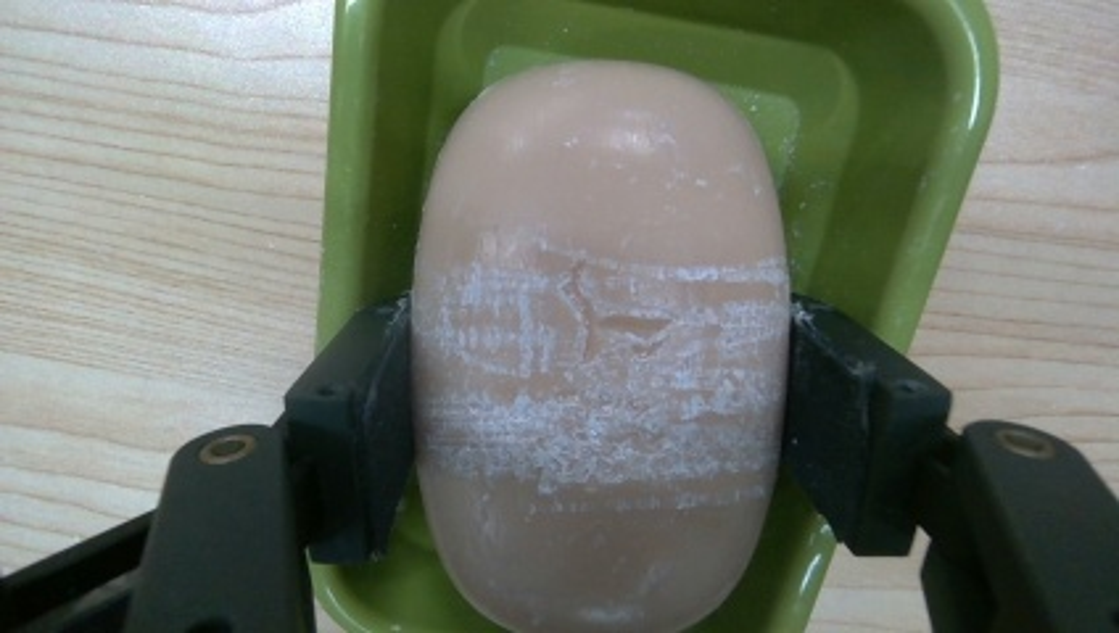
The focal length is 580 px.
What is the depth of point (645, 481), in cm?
7.5
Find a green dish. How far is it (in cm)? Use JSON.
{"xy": [861, 77], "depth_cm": 10.1}
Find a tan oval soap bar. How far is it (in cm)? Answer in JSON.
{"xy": [600, 299], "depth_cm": 7.0}
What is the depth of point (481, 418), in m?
0.075
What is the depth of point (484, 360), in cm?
7.3
